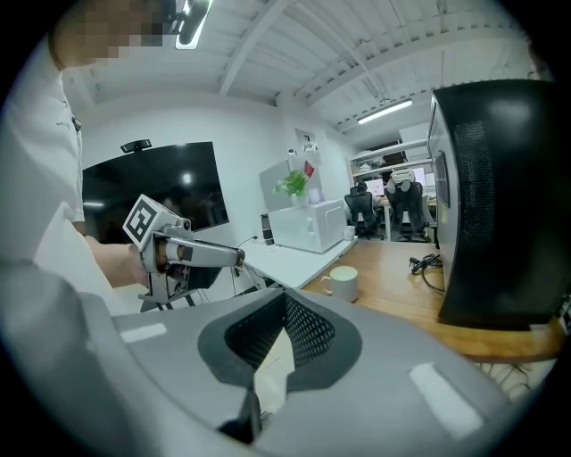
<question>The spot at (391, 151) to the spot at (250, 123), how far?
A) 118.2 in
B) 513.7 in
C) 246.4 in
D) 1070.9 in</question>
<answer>A) 118.2 in</answer>
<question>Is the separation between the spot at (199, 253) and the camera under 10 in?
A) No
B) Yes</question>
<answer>B) Yes</answer>
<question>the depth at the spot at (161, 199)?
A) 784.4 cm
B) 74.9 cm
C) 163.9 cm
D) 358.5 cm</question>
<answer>B) 74.9 cm</answer>
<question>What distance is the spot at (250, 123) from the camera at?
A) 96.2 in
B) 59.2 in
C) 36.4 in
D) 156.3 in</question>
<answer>B) 59.2 in</answer>
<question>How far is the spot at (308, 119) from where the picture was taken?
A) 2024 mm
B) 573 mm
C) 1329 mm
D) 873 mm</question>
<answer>A) 2024 mm</answer>
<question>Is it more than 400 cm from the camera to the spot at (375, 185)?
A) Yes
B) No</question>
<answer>B) No</answer>
